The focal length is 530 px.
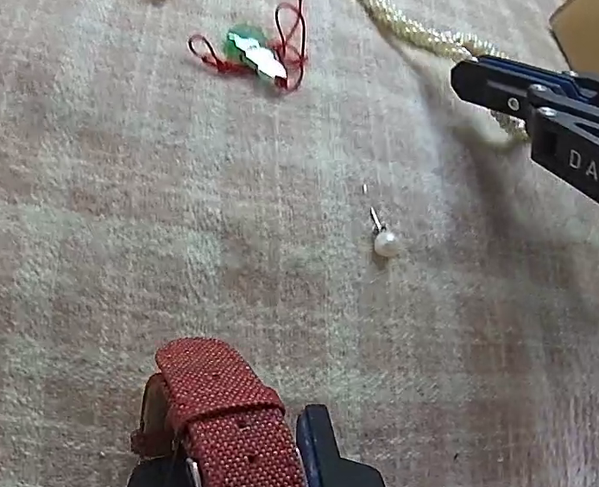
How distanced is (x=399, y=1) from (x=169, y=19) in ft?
0.432

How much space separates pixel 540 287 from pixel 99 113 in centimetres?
18.8

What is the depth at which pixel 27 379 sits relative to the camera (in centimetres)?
12.2

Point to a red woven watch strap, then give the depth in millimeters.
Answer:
(241, 428), 90 millimeters

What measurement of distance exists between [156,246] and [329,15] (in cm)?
14.1

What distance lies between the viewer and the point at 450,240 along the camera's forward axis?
0.658 ft

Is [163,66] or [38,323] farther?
[163,66]

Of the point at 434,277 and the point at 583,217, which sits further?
the point at 583,217

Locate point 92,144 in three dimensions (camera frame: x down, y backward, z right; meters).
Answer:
(-0.032, -0.155, -0.063)

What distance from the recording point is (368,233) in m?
0.184

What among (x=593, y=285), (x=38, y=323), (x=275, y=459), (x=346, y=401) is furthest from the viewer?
(x=593, y=285)

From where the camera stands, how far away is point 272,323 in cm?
15.7

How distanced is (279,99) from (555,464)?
179 millimetres

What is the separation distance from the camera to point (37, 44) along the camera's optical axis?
159mm

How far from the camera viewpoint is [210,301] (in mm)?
151

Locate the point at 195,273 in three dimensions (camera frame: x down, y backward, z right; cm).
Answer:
(0.8, -15.3, -3.0)

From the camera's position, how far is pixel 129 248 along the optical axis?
0.147 metres

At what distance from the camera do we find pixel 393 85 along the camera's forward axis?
224mm
